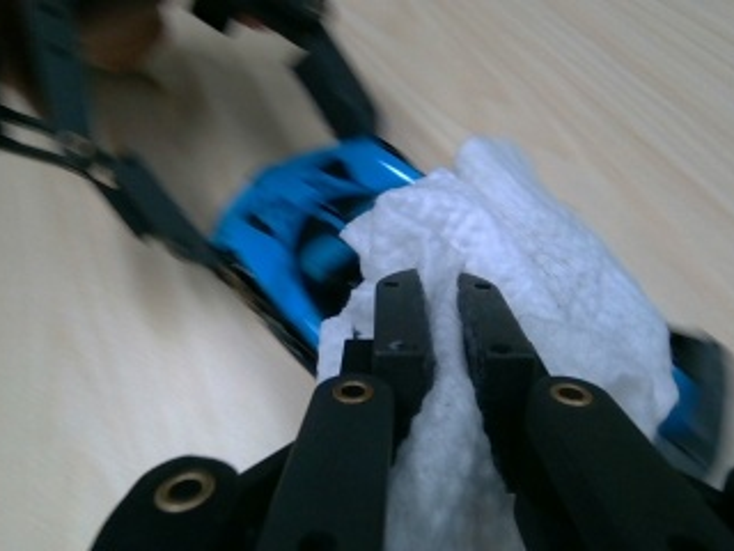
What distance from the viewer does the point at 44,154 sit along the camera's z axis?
0.138 metres

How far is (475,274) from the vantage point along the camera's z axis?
0.110 meters

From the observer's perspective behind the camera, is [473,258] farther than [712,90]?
No

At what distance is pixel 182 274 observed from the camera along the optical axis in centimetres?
16.8

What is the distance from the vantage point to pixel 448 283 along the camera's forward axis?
0.107 meters

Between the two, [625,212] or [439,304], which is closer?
[439,304]

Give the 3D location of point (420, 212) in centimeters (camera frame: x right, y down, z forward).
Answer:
(1.3, -1.5, 12.1)

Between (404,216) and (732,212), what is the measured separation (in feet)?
0.419

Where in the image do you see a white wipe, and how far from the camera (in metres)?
(537,276), 0.109 metres

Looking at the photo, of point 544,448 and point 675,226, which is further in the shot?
point 675,226

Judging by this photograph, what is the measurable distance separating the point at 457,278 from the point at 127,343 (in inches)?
4.23

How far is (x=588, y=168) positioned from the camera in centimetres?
18.4

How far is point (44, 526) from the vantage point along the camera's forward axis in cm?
12.8

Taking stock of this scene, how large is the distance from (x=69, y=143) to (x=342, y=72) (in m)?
0.085

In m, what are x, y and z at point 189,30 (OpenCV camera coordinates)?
(-0.087, -0.120, 0.247)

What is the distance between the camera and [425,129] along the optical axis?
0.200m

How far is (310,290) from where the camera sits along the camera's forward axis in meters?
0.124

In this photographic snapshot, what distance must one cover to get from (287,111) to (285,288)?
0.113 metres
